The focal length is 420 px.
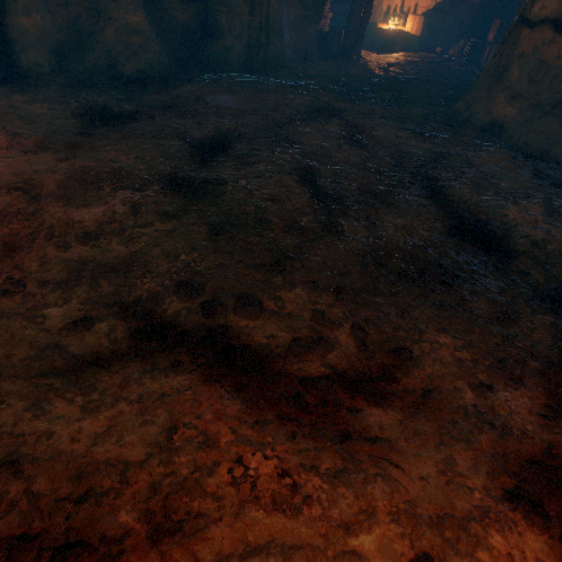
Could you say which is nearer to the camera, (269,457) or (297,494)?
(297,494)

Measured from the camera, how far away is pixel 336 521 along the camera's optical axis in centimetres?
179

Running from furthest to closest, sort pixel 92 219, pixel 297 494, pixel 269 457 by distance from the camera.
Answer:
pixel 92 219 → pixel 269 457 → pixel 297 494

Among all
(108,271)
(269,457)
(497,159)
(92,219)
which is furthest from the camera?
(497,159)

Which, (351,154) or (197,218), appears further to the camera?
(351,154)

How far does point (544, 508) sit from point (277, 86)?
7590 mm

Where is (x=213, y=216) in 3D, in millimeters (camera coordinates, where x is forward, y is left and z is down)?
(3584, 601, -568)

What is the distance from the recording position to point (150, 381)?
226 centimetres

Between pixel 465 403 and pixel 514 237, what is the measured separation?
7.83 feet

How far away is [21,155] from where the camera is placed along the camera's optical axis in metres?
4.20

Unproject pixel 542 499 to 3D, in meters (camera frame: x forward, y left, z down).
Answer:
(2.19, -1.24, 1.04)

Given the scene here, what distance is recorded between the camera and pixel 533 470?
2.33 m

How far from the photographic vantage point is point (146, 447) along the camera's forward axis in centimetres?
188

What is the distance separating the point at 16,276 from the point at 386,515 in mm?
2652

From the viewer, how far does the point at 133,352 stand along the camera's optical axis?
2.45 metres

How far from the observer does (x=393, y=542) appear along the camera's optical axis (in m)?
1.79

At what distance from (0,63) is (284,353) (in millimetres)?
7525

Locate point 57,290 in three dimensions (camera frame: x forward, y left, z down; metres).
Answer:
(2.72, 1.53, 0.07)

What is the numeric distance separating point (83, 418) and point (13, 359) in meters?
0.69

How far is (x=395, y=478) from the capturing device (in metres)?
2.04

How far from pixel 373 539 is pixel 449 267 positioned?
2526 millimetres

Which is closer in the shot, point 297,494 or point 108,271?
point 297,494

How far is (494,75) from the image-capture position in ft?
23.8
